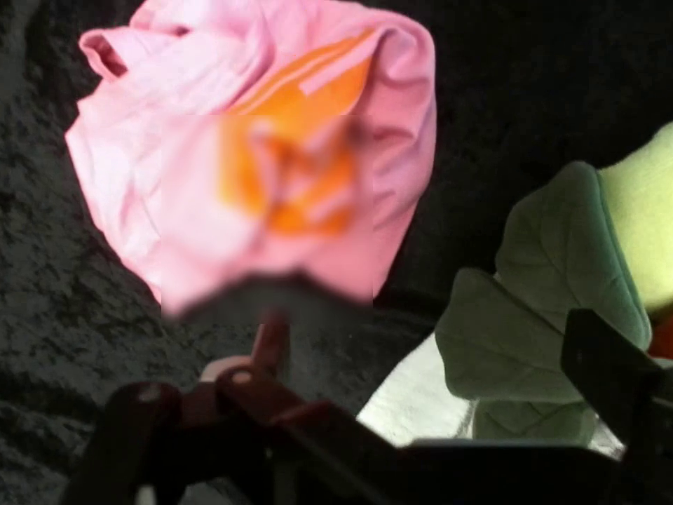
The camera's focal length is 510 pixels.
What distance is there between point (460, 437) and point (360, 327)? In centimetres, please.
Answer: Straight line: 8.5 centimetres.
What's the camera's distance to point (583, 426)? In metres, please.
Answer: Its depth is about 0.226 metres.
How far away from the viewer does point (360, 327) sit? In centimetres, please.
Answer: Approximately 29.6 centimetres.
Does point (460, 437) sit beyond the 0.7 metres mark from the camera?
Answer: no
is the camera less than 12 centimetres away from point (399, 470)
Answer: yes
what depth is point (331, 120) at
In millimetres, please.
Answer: That's 199 millimetres.
